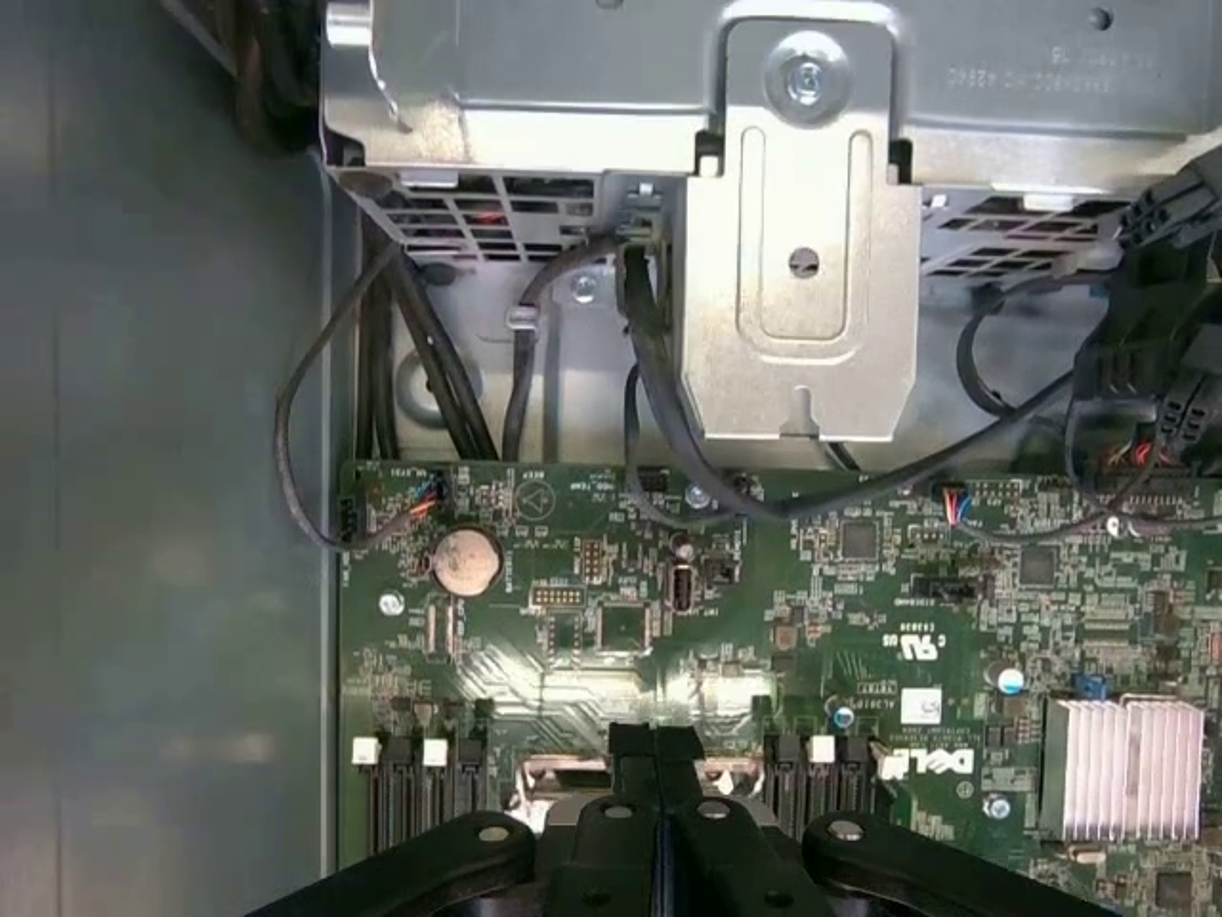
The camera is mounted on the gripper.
[request] Hey, which is nearer the camera, the silver heatsink or the metal drive cage?
[reply] metal drive cage
[request] Does the silver heatsink measure less than 10 centimeters from side to side?
[reply] yes
[request] Work out how far the metal drive cage at (802,230) is from the silver heatsink at (1123,765). Measure in centimetres. Roughly is fine. Leave out the unit.
[reply] 21
